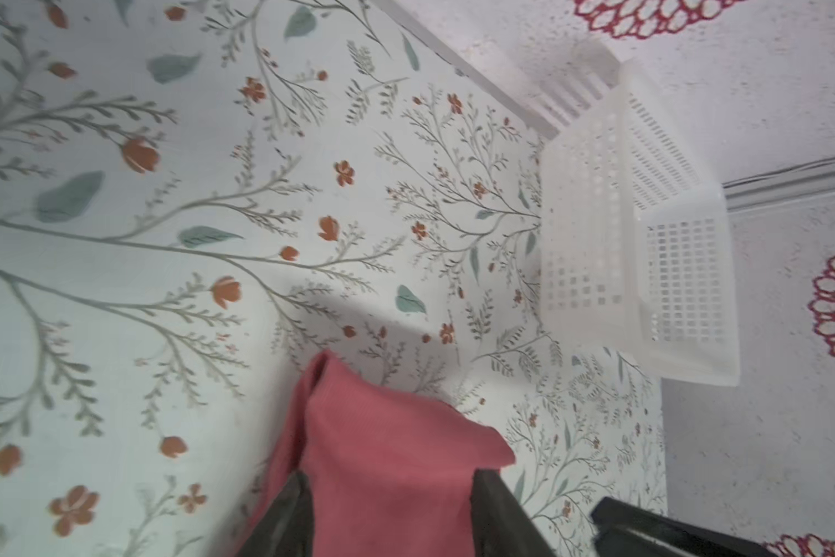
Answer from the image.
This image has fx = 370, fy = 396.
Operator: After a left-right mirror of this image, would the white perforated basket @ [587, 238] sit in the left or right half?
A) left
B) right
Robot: A) left
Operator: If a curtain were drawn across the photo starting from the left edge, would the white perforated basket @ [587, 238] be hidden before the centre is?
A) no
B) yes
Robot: A) no
